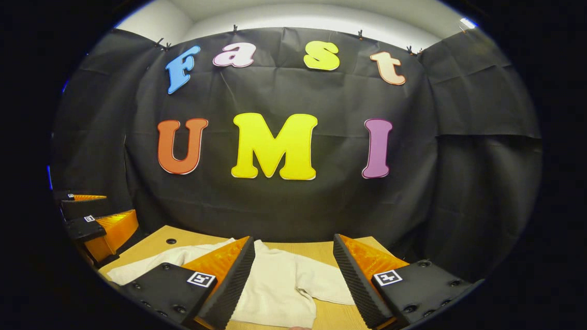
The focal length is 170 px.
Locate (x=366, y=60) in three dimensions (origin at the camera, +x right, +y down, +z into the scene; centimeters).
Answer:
(46.1, -75.5, 77.5)

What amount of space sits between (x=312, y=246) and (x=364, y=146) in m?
0.62

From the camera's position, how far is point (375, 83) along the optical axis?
77.5cm

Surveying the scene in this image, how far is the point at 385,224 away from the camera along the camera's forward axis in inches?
31.27

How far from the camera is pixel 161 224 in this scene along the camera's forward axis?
28.13 inches

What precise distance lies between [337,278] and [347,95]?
0.94 metres

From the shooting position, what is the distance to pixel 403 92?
2.516 feet

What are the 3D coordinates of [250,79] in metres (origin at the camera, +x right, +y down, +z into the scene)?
(-0.223, -0.504, 0.734)

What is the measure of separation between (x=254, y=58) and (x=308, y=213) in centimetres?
99.3

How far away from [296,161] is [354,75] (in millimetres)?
655

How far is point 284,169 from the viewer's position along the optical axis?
75.5 cm

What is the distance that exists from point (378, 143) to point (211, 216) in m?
0.95

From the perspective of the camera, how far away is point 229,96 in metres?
0.72

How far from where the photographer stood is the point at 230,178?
0.74 m

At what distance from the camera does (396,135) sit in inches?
30.29

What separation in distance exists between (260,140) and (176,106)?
21.82 inches

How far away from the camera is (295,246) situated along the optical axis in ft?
2.41

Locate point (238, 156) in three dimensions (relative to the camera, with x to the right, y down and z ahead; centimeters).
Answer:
(-25.5, -4.2, 73.5)
